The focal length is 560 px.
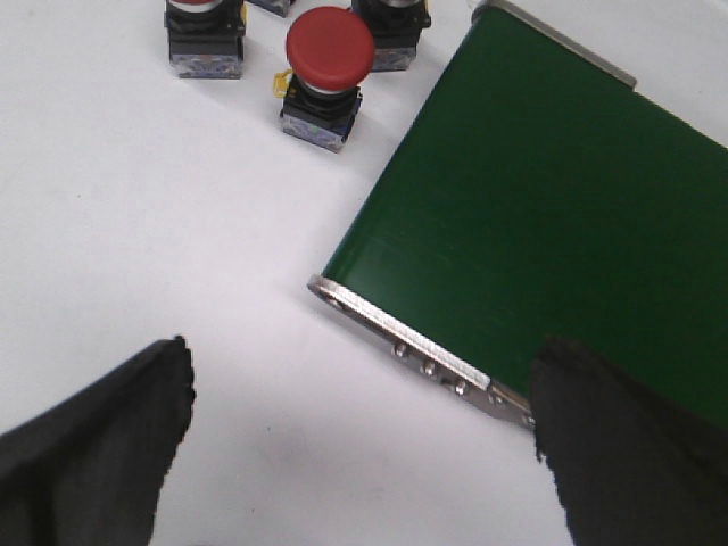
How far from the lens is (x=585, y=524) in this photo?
93mm

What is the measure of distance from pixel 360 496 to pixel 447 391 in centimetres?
6.6

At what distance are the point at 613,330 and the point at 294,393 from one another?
149mm

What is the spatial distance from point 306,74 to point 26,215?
0.157m

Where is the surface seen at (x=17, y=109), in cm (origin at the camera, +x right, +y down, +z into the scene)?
(-17.7, -7.0, 28.6)

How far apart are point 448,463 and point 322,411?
0.068 metres

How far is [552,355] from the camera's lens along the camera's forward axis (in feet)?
0.354

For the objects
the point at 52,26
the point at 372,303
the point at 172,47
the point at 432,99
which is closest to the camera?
the point at 372,303

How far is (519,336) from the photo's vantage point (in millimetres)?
226

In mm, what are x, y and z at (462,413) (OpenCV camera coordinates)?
(50, 85, 286)

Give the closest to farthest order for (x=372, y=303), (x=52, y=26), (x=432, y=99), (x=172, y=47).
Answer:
(x=372, y=303)
(x=432, y=99)
(x=172, y=47)
(x=52, y=26)

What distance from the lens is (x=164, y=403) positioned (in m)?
0.101

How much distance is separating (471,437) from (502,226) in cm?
11.5

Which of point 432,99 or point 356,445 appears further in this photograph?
point 356,445

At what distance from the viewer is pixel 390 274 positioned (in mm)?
223

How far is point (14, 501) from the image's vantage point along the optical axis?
0.060 m

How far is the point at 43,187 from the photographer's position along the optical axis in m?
0.279

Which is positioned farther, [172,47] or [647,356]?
[172,47]

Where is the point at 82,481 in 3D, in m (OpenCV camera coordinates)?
(-0.037, 0.030, 0.073)

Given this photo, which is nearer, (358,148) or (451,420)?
(451,420)

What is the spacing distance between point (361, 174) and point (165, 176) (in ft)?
0.333

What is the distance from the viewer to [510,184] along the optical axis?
0.788 ft

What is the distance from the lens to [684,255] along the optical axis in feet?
0.806
